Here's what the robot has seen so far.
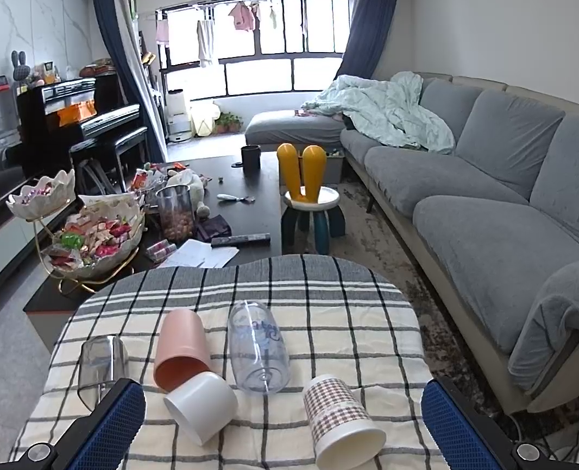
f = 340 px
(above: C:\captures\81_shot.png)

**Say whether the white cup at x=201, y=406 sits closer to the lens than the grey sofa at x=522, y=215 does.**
yes

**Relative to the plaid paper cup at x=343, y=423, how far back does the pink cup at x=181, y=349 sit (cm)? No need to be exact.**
9 cm

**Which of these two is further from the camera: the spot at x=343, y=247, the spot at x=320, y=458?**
the spot at x=343, y=247

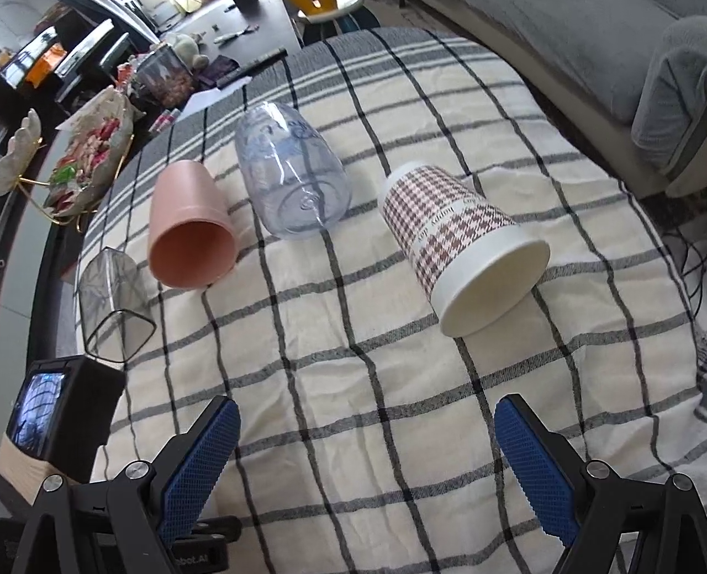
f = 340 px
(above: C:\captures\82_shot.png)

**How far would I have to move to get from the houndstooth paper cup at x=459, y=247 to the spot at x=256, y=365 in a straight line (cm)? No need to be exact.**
16 cm

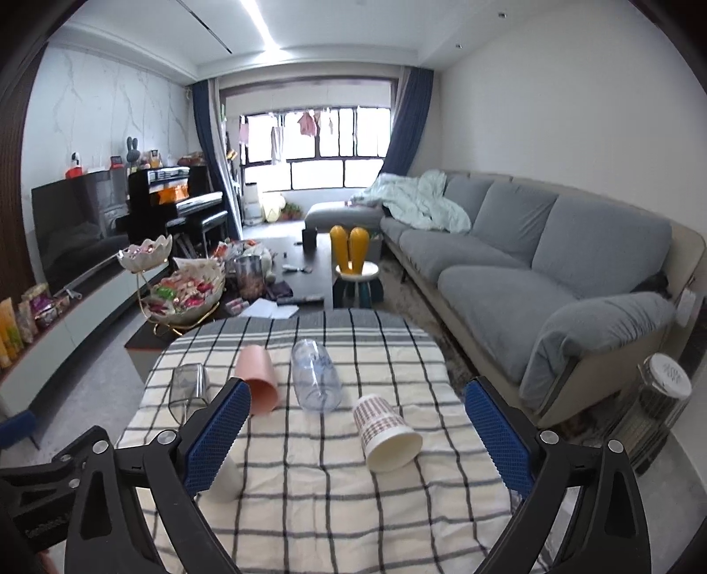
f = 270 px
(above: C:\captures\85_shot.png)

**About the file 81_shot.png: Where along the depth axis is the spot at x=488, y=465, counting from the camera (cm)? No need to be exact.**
6 cm

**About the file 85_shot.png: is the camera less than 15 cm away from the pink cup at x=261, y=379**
no

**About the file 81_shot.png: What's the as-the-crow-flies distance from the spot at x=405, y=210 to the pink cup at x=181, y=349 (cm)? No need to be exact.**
111 cm

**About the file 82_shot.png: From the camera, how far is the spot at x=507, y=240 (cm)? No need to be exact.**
15 cm

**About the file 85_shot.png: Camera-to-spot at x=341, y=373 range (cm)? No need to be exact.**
47 cm

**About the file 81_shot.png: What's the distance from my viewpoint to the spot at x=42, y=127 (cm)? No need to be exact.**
189 cm

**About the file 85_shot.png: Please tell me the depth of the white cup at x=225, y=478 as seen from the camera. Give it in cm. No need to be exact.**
24 cm

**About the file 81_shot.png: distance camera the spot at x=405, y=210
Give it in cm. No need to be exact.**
128 cm

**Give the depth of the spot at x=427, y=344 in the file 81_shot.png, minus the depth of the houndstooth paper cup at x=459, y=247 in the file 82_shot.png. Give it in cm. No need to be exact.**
92 cm

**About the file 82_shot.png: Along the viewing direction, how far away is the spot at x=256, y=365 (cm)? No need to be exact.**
23 cm

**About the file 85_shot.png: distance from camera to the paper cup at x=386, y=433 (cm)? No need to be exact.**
28 cm

